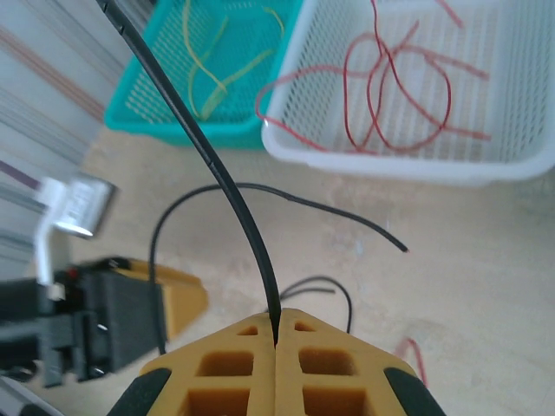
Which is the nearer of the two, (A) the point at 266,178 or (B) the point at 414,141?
(B) the point at 414,141

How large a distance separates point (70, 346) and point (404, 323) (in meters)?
0.29

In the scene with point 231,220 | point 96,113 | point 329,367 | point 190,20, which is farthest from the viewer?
point 96,113

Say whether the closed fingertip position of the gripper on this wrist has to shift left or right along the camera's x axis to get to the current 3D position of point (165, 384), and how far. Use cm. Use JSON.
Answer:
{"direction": "left", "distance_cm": 2.0}

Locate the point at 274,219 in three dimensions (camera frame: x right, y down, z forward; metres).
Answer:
(-0.001, 0.018, 0.443)

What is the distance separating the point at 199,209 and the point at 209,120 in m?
0.15

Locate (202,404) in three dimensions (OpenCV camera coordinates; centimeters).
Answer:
(-1.3, 3.6, 6.1)

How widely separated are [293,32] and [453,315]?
359 millimetres

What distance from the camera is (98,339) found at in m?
0.20

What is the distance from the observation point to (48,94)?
24.89 inches

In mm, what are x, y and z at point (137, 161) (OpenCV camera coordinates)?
(-237, -76, 584)

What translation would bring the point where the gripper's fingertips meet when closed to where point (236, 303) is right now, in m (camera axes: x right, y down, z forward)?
(-0.049, 0.086, 0.324)

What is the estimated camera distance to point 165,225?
0.51 metres

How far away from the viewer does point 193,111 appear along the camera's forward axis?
0.57 m

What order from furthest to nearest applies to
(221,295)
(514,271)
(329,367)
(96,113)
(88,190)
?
(96,113)
(221,295)
(514,271)
(88,190)
(329,367)

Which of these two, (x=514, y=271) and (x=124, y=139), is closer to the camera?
(x=514, y=271)

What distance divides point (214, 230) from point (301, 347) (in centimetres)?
40.9

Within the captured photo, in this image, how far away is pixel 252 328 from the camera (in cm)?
8.2

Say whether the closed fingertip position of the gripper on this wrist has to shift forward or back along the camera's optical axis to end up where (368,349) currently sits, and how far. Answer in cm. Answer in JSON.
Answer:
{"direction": "back", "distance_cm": 2.3}

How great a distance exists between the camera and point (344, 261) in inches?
15.35

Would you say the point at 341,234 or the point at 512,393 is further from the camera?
the point at 341,234

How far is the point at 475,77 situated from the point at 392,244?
23.0 cm

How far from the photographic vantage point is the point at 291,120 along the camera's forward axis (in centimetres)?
39.7

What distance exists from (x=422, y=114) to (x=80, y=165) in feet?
2.15

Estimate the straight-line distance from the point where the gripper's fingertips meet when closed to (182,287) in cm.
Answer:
14.5

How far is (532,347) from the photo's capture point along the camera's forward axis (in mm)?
300

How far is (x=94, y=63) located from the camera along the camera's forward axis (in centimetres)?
69.9
